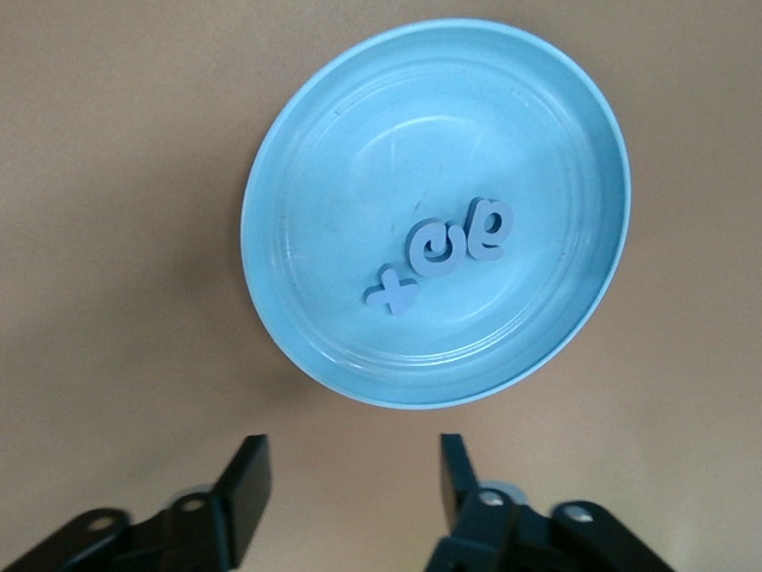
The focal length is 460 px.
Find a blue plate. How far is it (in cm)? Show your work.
Pixel: (437, 199)
Edge pixels: (291, 359), (580, 69)
Apparent size = √((580 - 291)² + (359 - 69)²) = 409 px
Actual size ≈ 19.4 cm
Depth = focal length · actual size / apparent size = 460 · 19.4 / 409 = 21.8 cm
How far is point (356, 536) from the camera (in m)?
0.33
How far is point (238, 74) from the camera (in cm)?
20.4
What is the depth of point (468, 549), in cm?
8.8
